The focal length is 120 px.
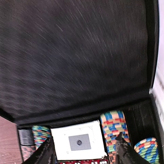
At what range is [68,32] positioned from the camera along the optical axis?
101 mm

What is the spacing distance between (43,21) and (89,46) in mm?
52

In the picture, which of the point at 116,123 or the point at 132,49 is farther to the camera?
the point at 116,123

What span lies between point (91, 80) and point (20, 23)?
0.367 feet

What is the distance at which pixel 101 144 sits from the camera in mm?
168

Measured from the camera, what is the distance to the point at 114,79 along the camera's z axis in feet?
0.519

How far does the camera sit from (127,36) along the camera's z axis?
10.8cm

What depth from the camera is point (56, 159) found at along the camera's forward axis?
19.0 centimetres

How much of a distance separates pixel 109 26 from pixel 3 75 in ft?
0.476

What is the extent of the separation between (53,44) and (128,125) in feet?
0.566

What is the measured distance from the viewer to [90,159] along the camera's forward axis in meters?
0.176

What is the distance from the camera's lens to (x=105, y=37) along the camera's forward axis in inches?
4.24

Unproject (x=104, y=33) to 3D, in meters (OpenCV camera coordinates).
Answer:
(0.022, -0.047, 0.104)

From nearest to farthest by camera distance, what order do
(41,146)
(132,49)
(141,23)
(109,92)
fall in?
(41,146)
(141,23)
(132,49)
(109,92)

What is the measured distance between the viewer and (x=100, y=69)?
142mm

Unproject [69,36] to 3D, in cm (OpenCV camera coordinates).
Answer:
(-1.2, -4.4, 10.4)

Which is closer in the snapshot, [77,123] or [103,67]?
[103,67]
